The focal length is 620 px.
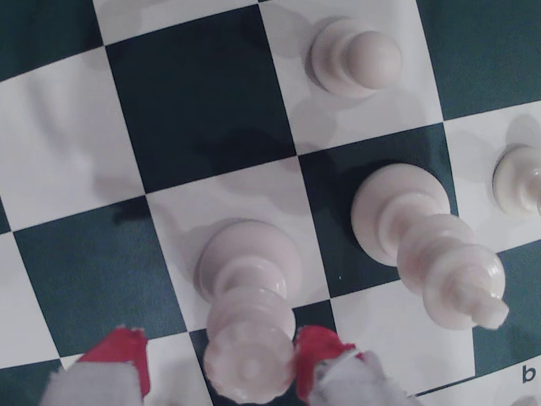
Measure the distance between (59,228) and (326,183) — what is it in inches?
2.63

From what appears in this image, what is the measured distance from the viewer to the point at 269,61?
139mm

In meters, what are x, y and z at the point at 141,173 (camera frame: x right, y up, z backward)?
(-0.031, 0.007, -0.143)

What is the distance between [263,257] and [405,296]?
0.04 metres

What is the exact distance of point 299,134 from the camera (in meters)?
0.14

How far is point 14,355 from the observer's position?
154 mm

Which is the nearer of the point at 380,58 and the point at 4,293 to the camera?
the point at 380,58

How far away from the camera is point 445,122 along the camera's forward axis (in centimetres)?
14.4

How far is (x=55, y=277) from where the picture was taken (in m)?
0.15

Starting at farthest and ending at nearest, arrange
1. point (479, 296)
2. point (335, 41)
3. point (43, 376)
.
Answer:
point (43, 376)
point (335, 41)
point (479, 296)

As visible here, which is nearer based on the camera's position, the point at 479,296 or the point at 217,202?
the point at 479,296

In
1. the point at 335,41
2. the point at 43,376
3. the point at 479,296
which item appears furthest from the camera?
the point at 43,376

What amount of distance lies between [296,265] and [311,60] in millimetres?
48

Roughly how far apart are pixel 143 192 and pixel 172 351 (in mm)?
43

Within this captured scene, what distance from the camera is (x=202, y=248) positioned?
0.15 meters

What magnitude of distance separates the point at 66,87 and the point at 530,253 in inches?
5.03

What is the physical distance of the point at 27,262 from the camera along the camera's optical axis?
0.483 ft

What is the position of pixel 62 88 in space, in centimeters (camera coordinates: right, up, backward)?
(-4.9, 2.8, -13.8)

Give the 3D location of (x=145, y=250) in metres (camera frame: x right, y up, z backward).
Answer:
(-0.030, -0.012, -0.148)

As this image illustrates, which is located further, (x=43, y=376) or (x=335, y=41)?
(x=43, y=376)

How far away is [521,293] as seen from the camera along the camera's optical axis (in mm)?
156

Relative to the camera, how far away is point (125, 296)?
0.495ft

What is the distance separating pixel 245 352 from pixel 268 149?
56 millimetres
